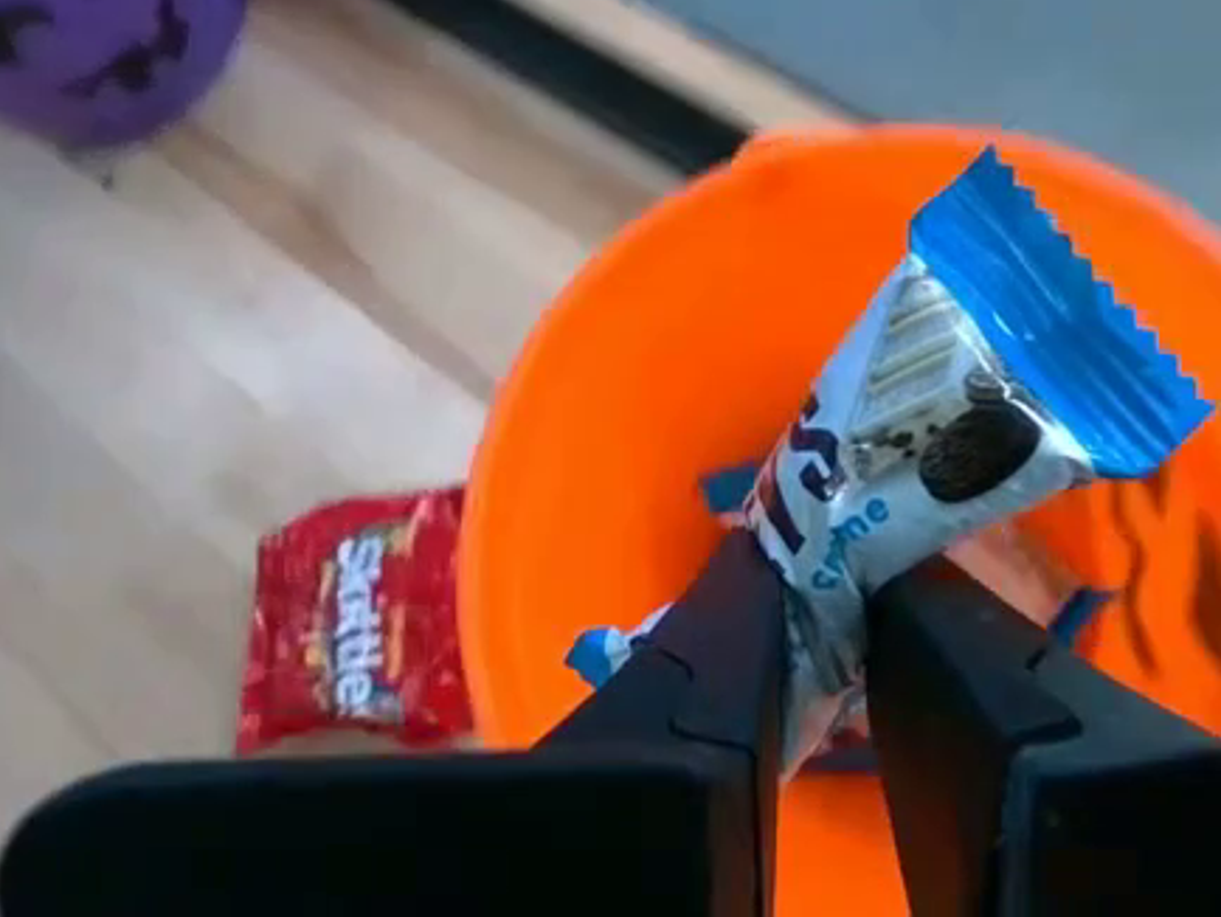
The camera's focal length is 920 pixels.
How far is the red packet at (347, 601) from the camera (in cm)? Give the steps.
Actual size ~ 6.8 cm
Endpoints: (343, 502), (354, 726)
Size in the image = sqrt((354 - 343)**2 + (726 - 502)**2) = 224 px
Distance = focal length * actual size / size in the image = 920 * 6.8 / 224 = 27.9 cm
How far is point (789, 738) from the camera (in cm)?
8.8
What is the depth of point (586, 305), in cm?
16.5
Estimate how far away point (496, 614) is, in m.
0.156
